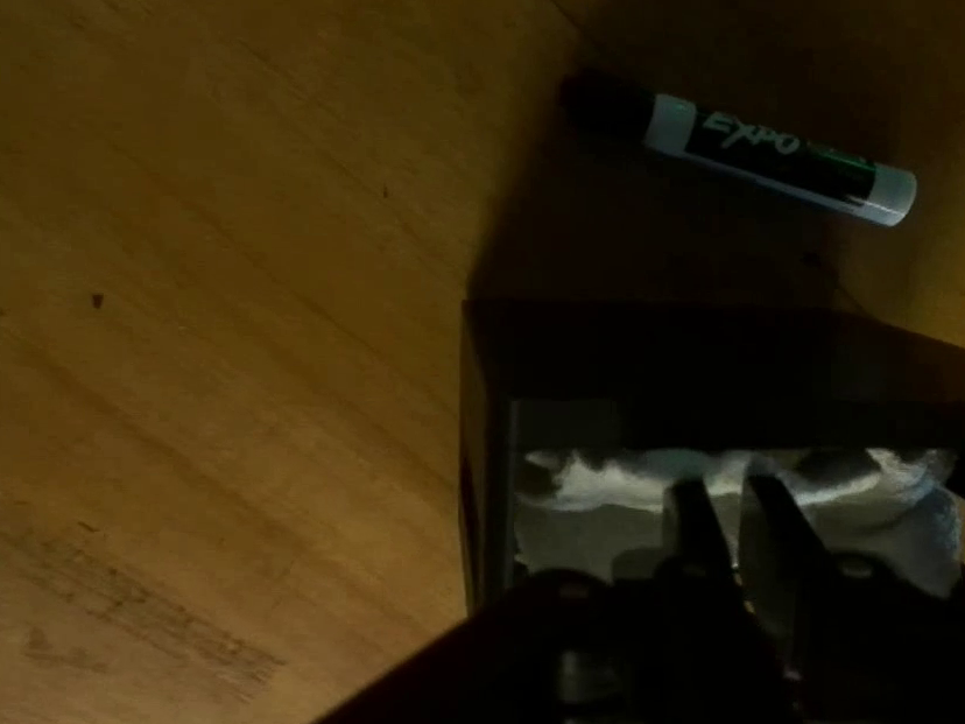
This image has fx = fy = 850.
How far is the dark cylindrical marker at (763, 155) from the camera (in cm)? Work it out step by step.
Physical size ≈ 12.0 cm
Edges: (562, 91), (911, 203)
Size in the image = √((911 - 562)² + (203 - 91)²) = 367 px
Distance = focal length · physical size / size in the image = 850 · 12.0 / 367 = 27.8 cm
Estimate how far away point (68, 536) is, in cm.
28.5
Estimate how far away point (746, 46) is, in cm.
27.8
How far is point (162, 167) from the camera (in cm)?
26.0
